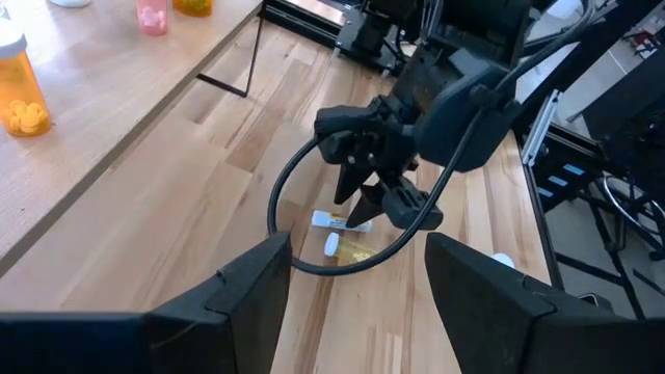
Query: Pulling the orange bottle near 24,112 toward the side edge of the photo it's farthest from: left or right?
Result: Right.
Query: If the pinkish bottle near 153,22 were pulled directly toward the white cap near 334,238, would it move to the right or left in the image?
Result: Right.
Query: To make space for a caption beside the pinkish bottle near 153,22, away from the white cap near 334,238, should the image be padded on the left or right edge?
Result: Left.
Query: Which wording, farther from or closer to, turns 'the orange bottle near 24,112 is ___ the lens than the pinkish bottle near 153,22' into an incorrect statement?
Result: Farther from.
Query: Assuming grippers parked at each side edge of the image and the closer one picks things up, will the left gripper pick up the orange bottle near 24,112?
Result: Yes.
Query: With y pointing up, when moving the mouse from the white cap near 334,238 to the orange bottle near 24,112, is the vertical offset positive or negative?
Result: Positive.
